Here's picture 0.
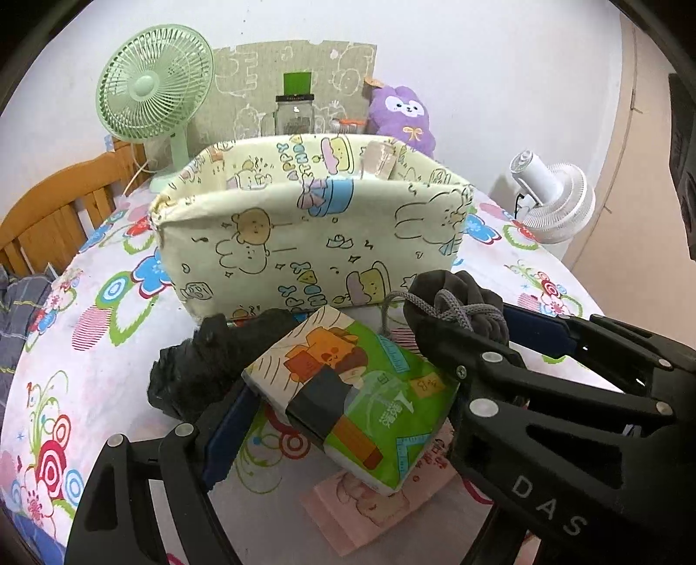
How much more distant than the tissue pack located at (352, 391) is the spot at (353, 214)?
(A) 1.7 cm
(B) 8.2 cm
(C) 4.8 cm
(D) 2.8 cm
(C)
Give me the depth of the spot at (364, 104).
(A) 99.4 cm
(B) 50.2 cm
(B)
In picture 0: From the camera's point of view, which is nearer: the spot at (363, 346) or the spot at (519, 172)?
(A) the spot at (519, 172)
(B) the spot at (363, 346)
(B)
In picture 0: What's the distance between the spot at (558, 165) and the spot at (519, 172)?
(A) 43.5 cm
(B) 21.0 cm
(B)
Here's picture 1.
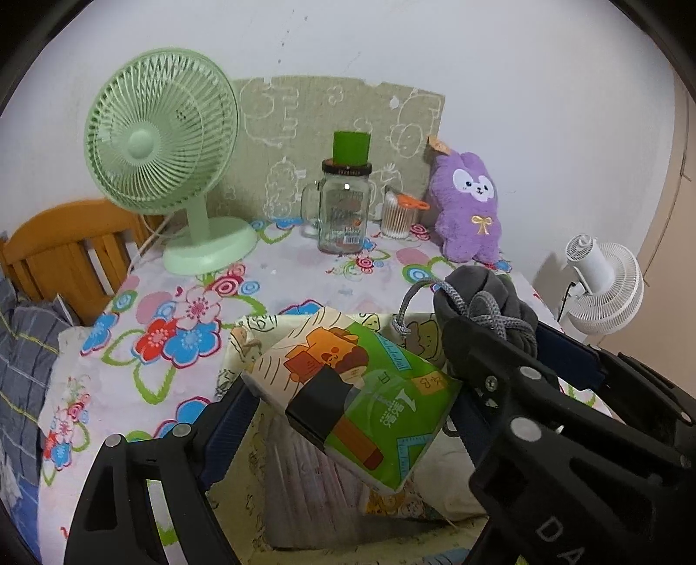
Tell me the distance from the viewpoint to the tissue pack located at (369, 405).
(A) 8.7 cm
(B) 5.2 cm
(A)
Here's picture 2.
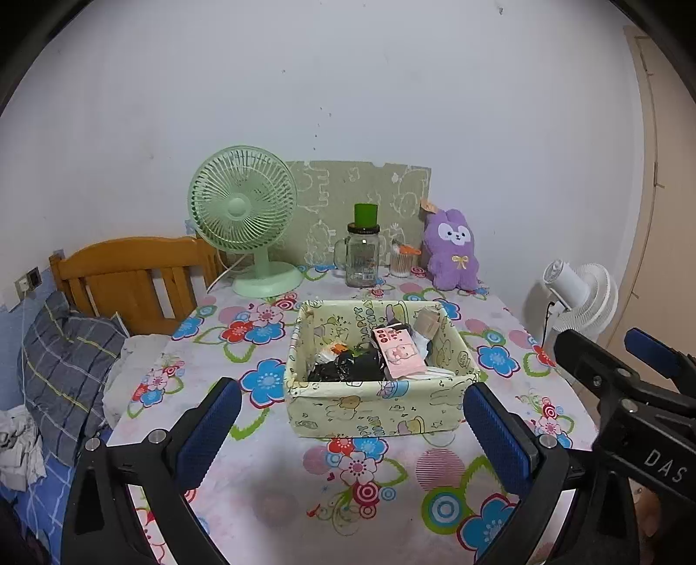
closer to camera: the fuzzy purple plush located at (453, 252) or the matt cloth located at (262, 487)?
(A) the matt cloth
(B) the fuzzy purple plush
(A)
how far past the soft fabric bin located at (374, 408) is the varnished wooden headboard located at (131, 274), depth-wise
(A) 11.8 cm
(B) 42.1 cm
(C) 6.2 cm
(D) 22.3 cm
(B)
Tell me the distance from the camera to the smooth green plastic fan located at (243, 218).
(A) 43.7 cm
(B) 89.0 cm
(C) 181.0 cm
(A)
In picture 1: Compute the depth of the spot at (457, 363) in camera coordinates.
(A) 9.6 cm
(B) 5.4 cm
(A)
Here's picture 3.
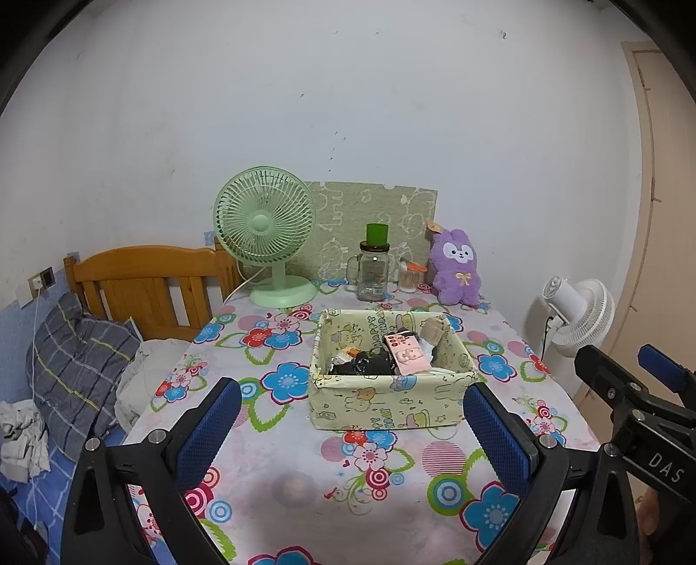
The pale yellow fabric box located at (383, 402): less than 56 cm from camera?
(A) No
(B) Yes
(B)
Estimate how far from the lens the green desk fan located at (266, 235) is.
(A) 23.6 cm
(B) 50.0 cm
(B)
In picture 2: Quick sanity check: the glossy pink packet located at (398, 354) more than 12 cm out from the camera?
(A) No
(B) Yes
(B)
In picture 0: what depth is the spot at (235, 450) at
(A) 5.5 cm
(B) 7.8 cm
(B)
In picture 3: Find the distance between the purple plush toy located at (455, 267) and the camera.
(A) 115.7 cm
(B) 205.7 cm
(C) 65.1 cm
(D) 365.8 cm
(C)
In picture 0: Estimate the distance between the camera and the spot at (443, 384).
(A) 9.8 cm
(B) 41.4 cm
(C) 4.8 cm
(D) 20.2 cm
(A)
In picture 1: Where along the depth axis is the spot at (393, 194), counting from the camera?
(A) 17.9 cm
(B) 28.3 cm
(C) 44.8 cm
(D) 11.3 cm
(C)
